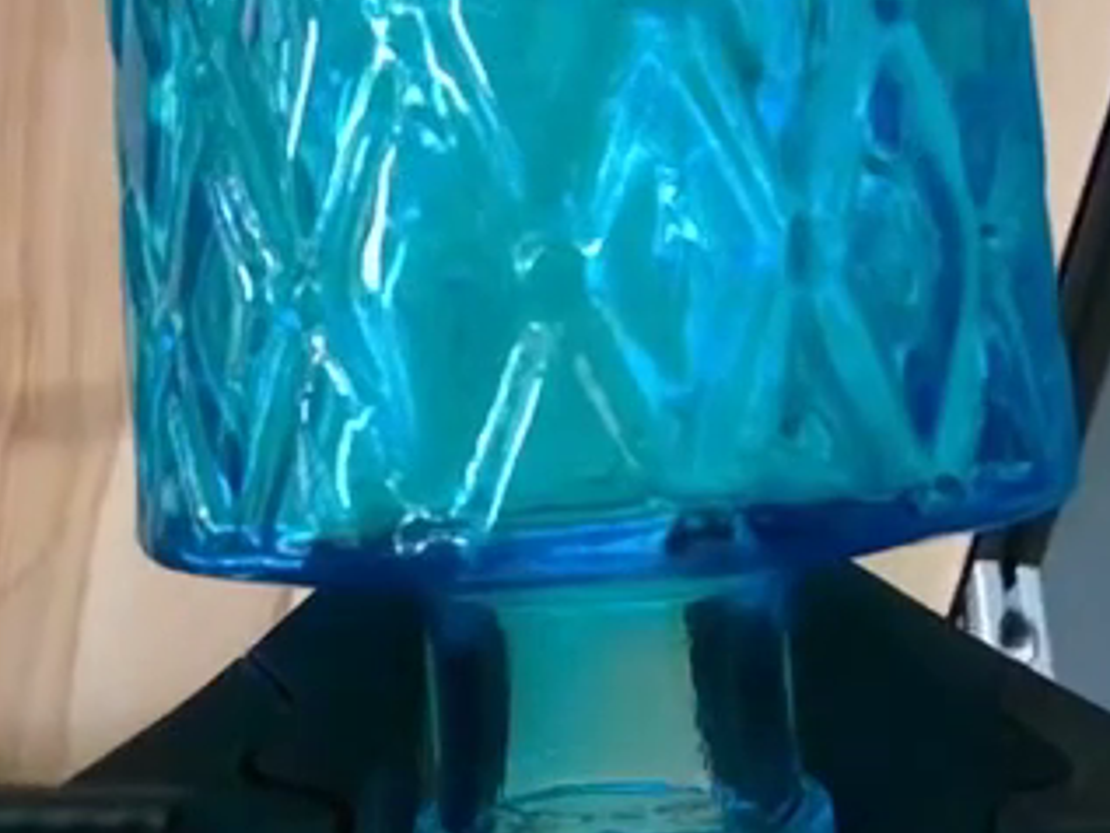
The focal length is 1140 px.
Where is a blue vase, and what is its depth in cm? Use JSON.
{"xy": [579, 131], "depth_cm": 6.6}
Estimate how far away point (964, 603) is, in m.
0.328
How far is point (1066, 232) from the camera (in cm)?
29.3
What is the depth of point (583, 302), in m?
0.065
